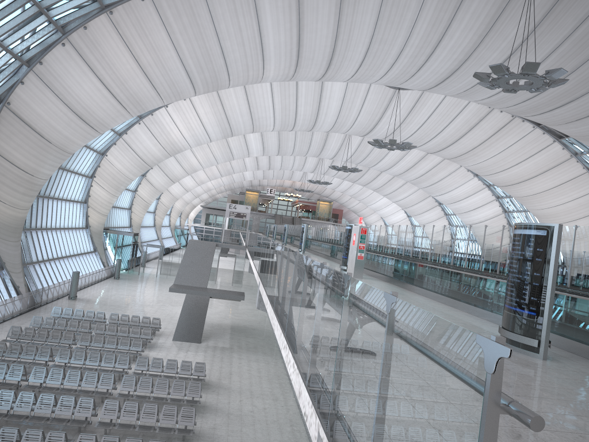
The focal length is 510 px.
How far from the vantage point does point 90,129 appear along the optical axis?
29.1m

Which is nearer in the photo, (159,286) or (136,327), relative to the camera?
(136,327)

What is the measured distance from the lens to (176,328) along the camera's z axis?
2702 centimetres

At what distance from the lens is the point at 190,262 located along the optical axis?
28.3 m

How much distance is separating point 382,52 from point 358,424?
28631 millimetres

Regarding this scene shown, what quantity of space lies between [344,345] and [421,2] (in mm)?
25669

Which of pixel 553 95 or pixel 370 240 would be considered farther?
pixel 553 95

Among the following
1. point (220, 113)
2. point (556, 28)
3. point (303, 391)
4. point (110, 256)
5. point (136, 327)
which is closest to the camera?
point (303, 391)

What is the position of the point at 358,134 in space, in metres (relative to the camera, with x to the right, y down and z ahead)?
(6.54, -8.76, 51.99)

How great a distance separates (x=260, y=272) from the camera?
1309cm

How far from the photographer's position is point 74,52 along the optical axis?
24.4 m

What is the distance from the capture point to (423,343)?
6.40 ft

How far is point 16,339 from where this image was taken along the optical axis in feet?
70.6

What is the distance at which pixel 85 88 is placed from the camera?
26.2 meters

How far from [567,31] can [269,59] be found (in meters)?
15.7

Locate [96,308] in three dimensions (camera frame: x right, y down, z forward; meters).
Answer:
(-12.23, 5.42, 31.49)

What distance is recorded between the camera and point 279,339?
22.9 feet

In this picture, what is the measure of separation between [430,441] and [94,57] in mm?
26867

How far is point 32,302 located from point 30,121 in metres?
10.3

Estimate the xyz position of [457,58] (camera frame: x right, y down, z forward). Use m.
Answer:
(9.28, -9.25, 29.03)

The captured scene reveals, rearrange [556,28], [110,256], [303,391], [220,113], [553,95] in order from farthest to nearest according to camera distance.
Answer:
[110,256] > [220,113] > [553,95] > [556,28] > [303,391]

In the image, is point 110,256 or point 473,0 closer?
point 473,0

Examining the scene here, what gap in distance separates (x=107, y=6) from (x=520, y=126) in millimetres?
35352
